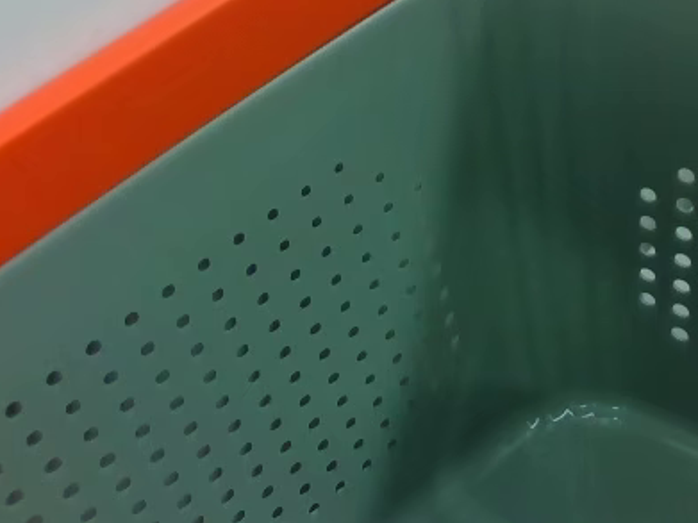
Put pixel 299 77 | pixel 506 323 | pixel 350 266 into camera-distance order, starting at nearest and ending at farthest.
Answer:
pixel 299 77
pixel 350 266
pixel 506 323

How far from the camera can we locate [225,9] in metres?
0.225

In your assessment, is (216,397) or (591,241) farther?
(591,241)

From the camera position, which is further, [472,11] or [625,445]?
[625,445]

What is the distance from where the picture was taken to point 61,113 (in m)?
0.209

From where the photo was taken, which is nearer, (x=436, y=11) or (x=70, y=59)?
(x=70, y=59)

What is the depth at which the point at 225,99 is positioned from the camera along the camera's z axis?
0.763 ft

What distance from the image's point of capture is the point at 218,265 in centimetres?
25.0

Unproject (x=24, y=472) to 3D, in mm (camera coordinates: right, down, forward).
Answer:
(-70, 45, 237)

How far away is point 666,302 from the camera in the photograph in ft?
1.011

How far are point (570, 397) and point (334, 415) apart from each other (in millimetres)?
93

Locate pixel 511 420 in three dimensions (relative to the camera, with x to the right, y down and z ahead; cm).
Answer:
(5.3, 5.2, 35.6)

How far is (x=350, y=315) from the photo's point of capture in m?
0.289

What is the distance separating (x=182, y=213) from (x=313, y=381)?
0.073 m

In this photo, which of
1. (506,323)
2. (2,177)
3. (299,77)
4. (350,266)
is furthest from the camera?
(506,323)

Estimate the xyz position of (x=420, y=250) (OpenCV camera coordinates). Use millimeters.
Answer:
(20, -3, 298)

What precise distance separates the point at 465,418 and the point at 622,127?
11.2 cm

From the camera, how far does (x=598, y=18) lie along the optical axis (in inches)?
10.28

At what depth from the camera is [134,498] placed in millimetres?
263

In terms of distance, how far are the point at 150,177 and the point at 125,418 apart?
59 millimetres

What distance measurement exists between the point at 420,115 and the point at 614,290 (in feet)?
0.289

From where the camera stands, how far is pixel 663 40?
254 millimetres

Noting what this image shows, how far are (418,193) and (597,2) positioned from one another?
0.216 ft
